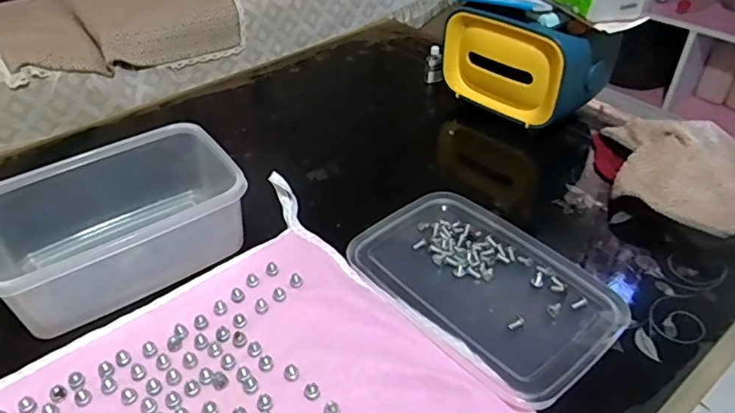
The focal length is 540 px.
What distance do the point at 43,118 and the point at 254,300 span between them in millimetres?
901

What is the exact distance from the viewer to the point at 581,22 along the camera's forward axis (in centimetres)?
64.4

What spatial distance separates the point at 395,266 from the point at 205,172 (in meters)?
0.255

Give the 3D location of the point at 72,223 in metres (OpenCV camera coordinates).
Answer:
(-0.331, 0.018, 0.586)

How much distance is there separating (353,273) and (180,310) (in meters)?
0.168

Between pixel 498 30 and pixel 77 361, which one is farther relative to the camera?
pixel 498 30

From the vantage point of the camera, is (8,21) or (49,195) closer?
(49,195)

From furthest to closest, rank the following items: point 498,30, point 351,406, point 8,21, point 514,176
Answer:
point 8,21
point 514,176
point 498,30
point 351,406

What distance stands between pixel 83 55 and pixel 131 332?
2.956 ft

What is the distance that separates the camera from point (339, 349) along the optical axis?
18.58 inches

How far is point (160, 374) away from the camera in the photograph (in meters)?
0.453

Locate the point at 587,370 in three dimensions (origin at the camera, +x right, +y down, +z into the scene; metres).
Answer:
(0.182, 0.136, 0.463)

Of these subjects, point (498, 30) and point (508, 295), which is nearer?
point (508, 295)

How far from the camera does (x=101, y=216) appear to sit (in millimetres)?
601

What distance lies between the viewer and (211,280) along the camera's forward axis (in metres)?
0.531

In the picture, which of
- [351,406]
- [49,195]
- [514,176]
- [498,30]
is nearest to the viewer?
[351,406]

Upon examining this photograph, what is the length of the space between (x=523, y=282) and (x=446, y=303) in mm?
81

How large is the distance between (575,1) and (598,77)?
0.393 ft

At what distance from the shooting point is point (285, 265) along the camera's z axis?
0.543 metres

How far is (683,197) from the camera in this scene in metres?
0.586

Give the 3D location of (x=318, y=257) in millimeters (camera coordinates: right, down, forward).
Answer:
(-51, 52, 549)

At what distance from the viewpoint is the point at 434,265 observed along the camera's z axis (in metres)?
0.545

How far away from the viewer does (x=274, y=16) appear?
1.441 meters
